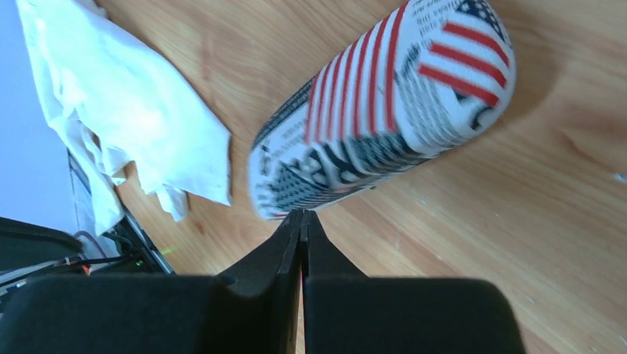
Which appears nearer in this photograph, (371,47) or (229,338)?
(229,338)

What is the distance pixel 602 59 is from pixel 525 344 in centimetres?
12.7

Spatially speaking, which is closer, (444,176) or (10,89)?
(444,176)

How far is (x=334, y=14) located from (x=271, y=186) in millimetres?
98

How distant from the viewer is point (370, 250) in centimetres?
20.8

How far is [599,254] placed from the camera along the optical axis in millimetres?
130

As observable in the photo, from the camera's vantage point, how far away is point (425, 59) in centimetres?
11.6

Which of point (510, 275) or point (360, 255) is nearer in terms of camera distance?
point (510, 275)

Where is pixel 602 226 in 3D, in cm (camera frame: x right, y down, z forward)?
(11.0, 1.9, 12.7)

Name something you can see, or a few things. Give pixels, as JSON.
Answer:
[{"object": "flag-printed glasses case", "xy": [380, 104]}]

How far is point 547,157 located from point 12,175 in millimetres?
752

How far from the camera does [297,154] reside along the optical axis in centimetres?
16.2

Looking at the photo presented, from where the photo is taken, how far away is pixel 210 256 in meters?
0.354

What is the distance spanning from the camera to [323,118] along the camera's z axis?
0.492 ft

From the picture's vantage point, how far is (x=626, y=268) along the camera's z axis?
12.6cm

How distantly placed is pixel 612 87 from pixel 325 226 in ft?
0.528

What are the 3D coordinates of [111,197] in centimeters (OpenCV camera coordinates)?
(-29.2, 3.0, 49.4)

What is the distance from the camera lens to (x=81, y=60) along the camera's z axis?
0.348 m
